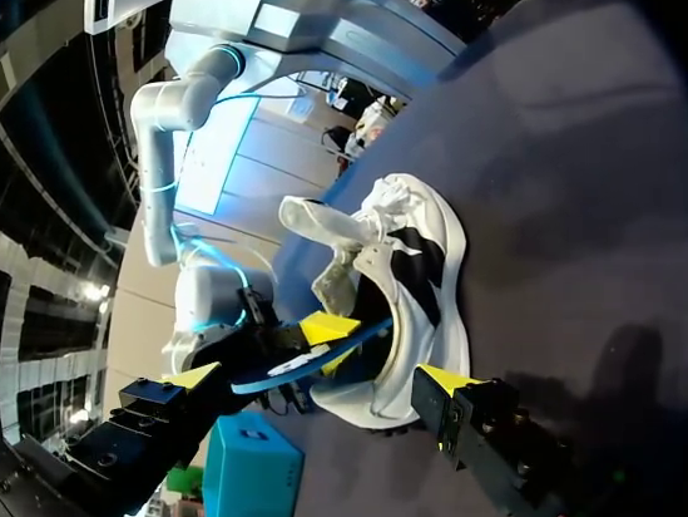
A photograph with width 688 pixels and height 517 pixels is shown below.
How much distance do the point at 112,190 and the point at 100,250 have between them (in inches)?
53.02

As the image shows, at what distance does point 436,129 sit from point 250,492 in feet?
2.146

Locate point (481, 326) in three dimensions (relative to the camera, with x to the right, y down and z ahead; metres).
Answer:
(0.121, 0.058, 0.203)

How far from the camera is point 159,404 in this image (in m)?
0.054

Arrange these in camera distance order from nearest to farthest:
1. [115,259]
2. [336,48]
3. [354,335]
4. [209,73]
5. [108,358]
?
[354,335], [209,73], [336,48], [108,358], [115,259]

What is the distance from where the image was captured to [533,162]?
191 millimetres

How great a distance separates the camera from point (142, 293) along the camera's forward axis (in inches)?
69.51

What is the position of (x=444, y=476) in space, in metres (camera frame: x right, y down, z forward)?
(0.094, 0.187, 0.161)

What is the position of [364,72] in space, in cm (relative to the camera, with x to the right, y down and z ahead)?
(7.7, -59.0, 69.0)

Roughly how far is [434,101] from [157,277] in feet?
7.598

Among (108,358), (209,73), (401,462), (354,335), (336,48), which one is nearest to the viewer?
(354,335)

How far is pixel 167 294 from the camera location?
187.9 cm

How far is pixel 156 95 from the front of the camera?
1.202 ft

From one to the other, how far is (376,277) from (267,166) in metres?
2.584

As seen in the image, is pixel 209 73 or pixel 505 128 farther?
pixel 209 73

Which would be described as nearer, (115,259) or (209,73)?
(209,73)

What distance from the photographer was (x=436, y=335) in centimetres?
19.3

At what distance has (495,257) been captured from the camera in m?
0.213

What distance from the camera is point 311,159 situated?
273.2 cm

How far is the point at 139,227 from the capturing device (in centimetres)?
179.1

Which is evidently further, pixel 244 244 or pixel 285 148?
pixel 285 148

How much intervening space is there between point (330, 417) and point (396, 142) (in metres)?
0.480

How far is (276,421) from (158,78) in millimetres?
6057
